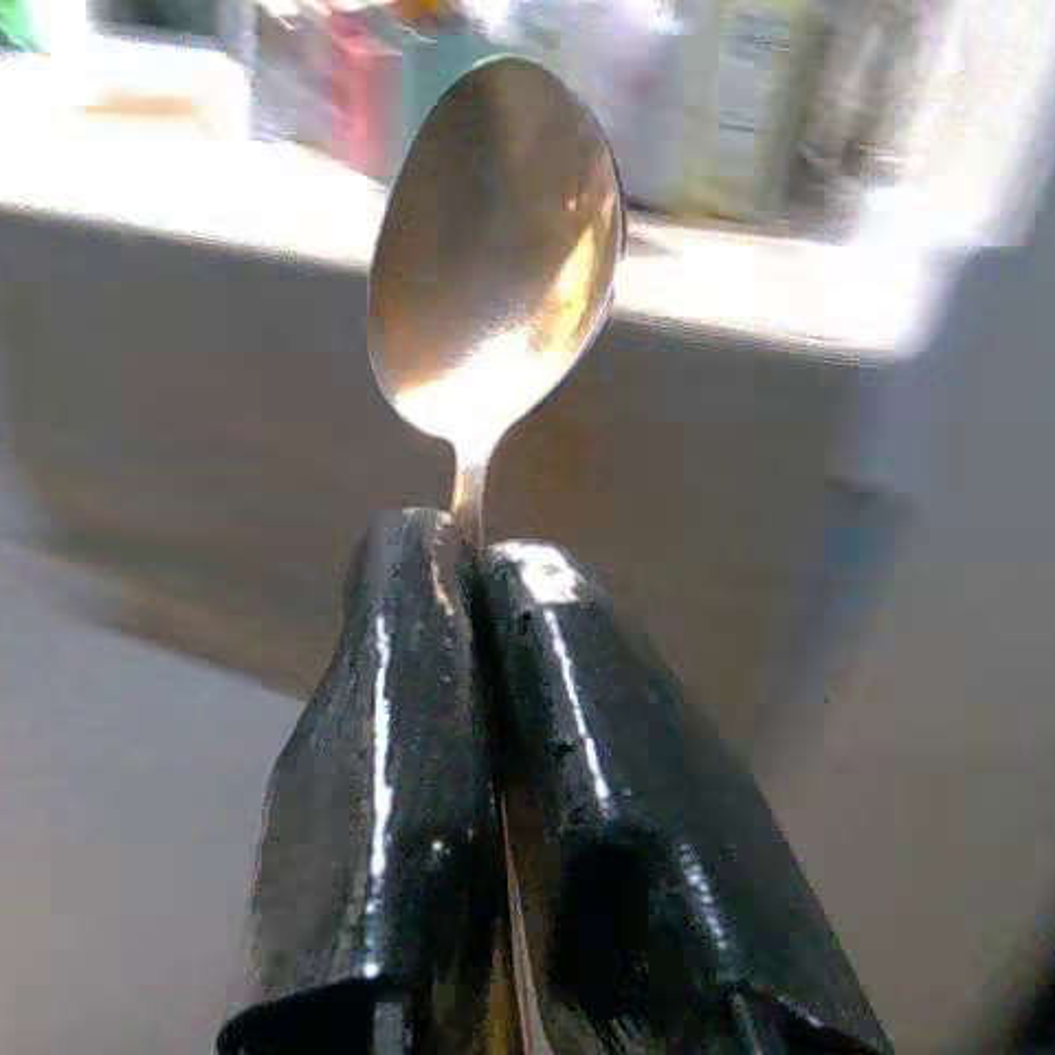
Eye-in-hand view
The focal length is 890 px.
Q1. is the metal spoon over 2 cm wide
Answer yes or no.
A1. Yes

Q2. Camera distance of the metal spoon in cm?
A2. 12.6 cm

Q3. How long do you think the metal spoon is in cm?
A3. 5.5 cm

